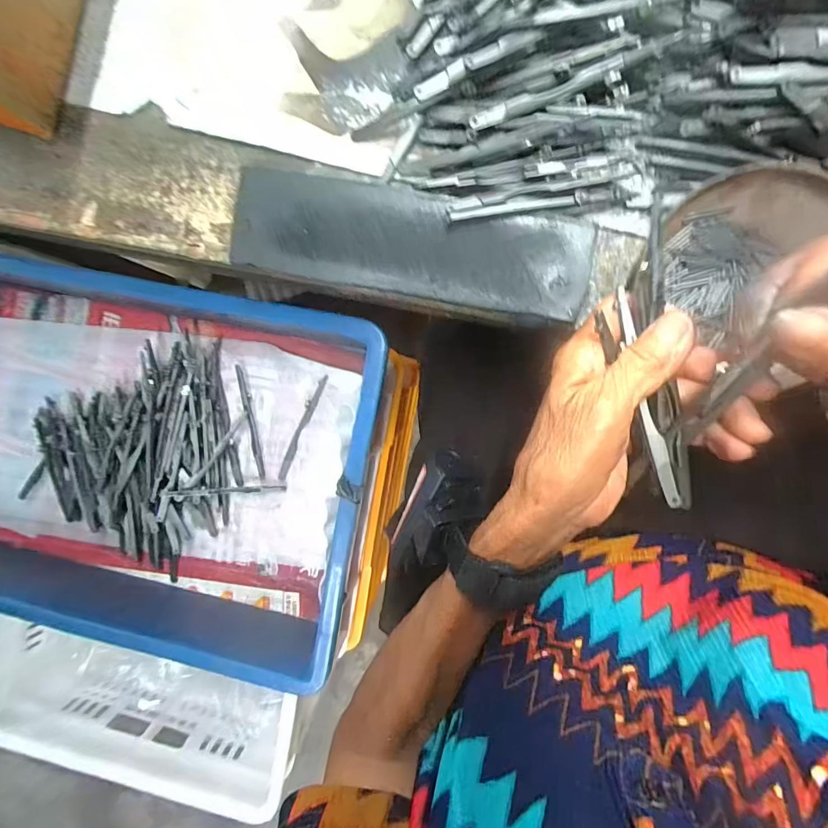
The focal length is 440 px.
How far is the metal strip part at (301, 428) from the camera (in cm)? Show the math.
Edges: (324, 375), (279, 483)
True size ≈ 10.5 cm
Size in pixels = √((324 - 279)² + (483 - 375)²) = 117 px
Distance from the camera = focal length × true size / size in pixels = 440 × 10.5 / 117 = 39.5 cm
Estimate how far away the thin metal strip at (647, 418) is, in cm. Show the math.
Edges: (629, 294), (672, 508)
True size ≈ 10.1 cm
Size in pixels = √((672 - 629)² + (508 - 294)²) = 218 px
Distance from the camera = focal length × true size / size in pixels = 440 × 10.1 / 218 = 20.4 cm
